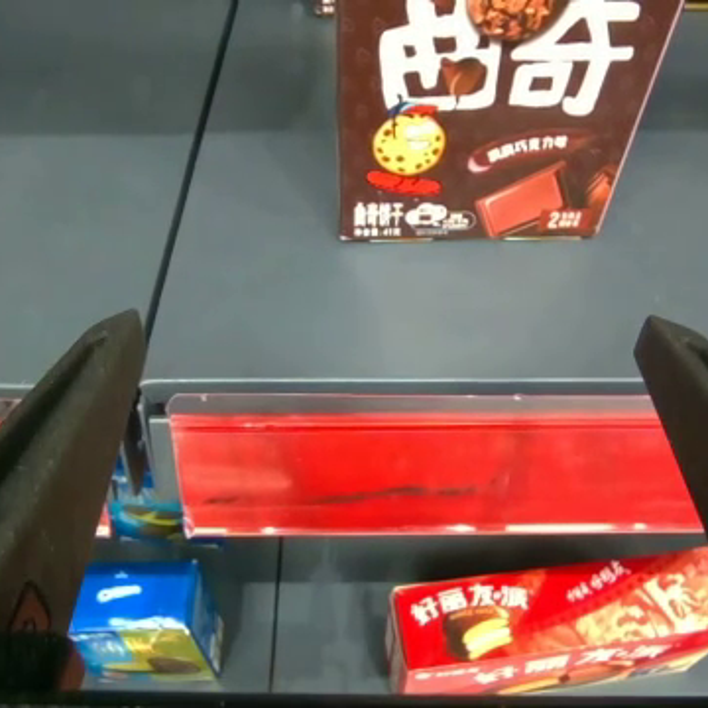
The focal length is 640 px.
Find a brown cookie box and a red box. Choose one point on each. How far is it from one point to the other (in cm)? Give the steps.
Brown cookie box: at (510, 118), depth ~ 18.5 cm
Red box: at (569, 620), depth ~ 44.0 cm
Gap in the image plane ~ 27.2 cm
Depth gap = 44.0 - 18.5 = 25.5 cm
Distance = sqrt(gap in the image plane**2 + depth gap**2) = sqrt(27.2**2 + 25.5**2) = 37.3 cm
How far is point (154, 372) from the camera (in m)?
0.18
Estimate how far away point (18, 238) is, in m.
0.22
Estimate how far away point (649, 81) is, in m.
0.18
